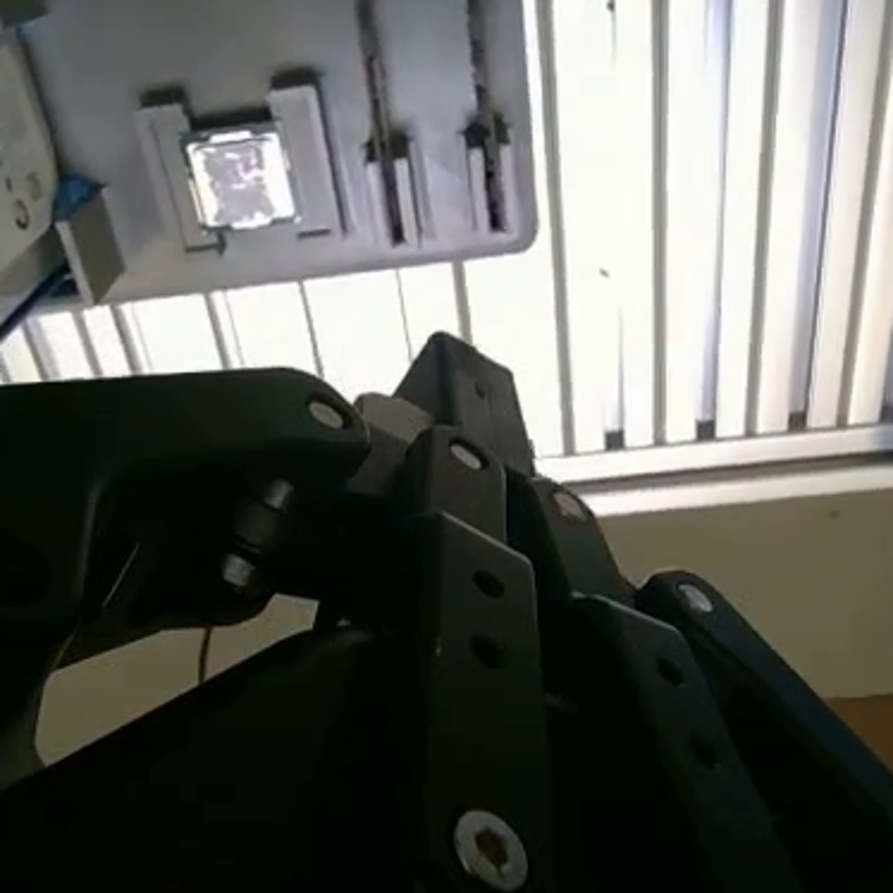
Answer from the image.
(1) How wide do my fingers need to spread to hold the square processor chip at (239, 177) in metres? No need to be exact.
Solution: Side to side, the width of the square processor chip at (239, 177) is about 0.03 metres.
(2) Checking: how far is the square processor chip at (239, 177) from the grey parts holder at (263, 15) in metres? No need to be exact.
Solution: The square processor chip at (239, 177) and the grey parts holder at (263, 15) are 0.06 metres apart.
